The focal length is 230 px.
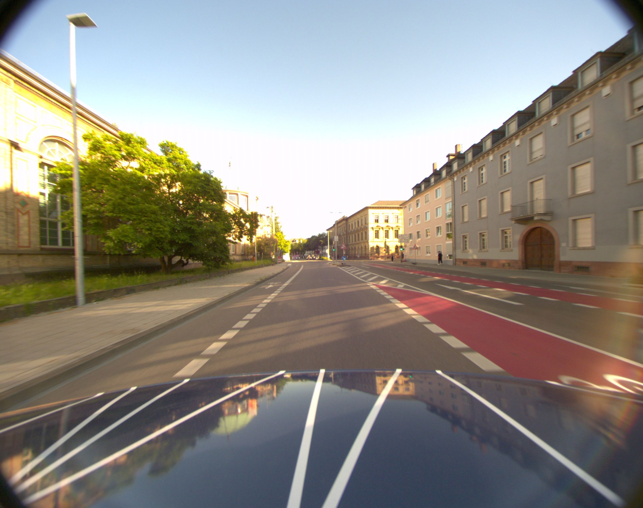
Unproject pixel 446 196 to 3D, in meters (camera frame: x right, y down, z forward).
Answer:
(16.34, -7.87, 29.78)

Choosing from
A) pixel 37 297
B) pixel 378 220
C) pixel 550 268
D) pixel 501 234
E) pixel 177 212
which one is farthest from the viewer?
pixel 378 220

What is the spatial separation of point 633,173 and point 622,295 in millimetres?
8288

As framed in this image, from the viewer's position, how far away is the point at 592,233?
13639 millimetres

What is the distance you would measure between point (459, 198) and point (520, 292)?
2156cm

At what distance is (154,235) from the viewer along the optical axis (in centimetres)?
978

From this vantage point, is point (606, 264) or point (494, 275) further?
point (494, 275)

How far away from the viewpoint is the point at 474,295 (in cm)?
839

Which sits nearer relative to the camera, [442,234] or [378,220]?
[442,234]

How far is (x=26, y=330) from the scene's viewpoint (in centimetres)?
502

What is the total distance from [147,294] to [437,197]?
112 ft

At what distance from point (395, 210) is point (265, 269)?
181 feet

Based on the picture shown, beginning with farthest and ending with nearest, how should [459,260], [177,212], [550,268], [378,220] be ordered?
[378,220] > [459,260] > [550,268] > [177,212]

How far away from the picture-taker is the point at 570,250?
14.9m

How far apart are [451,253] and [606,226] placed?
16082 millimetres

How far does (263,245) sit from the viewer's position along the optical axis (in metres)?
39.0

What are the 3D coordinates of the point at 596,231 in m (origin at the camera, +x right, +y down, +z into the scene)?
(16.34, -1.49, 13.48)

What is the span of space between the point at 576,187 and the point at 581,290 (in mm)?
9301

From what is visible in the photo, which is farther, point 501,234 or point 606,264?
point 501,234

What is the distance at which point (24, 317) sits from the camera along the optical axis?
18.4 feet

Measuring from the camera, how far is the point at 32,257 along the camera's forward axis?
34.1 feet

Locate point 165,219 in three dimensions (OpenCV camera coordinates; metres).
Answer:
(-7.78, -1.85, 11.16)

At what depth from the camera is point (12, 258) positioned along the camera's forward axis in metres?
9.62
